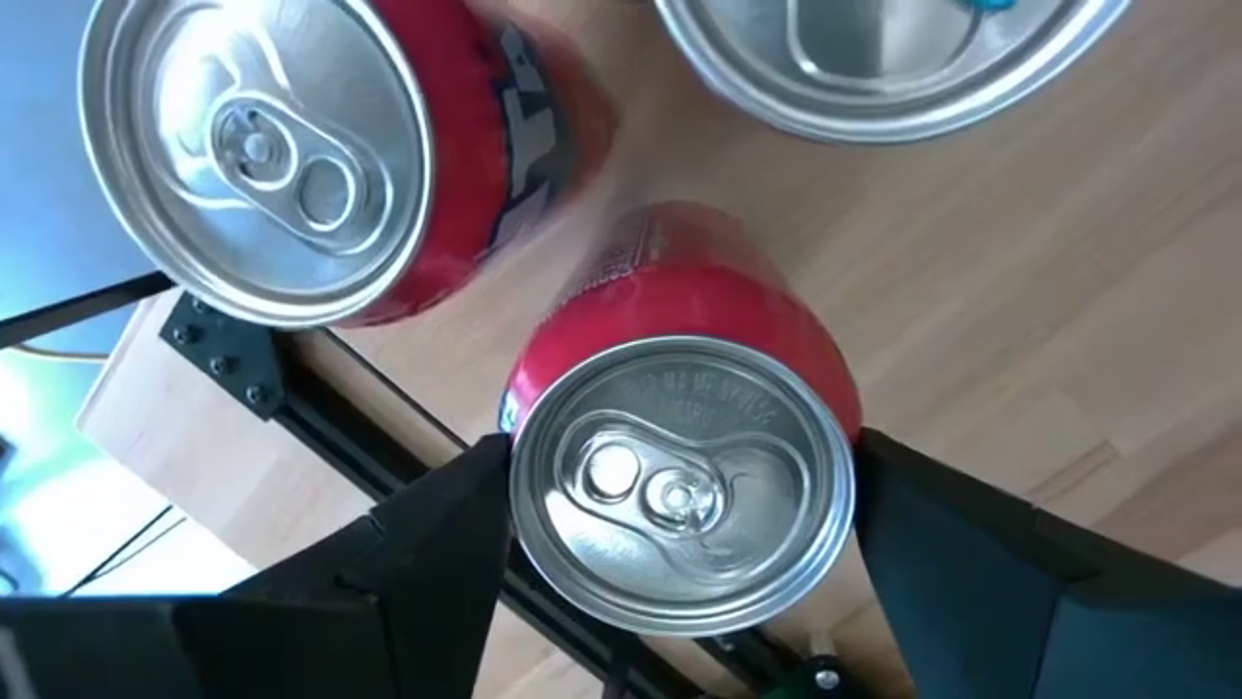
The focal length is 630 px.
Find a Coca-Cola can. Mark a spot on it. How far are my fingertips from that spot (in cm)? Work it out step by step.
Where the fingertips would meet: pixel (683, 465), depth ≈ 11.0 cm
Coca-Cola can: pixel (684, 414), depth ≈ 9.2 cm
Ahead = object depth - fingertip depth = 9.2 - 11.0 = -1.8 cm
Right of the fingertips ≈ -0.2 cm
Down from the fingertips ≈ -1.0 cm
Total distance = √(ahead² + right² + down²) = √((-1.8)² + (-0.2)² + (-1.0)²) = 2.1 cm
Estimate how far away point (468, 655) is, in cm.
8.3
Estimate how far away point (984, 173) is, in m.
0.23
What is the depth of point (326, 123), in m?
0.08
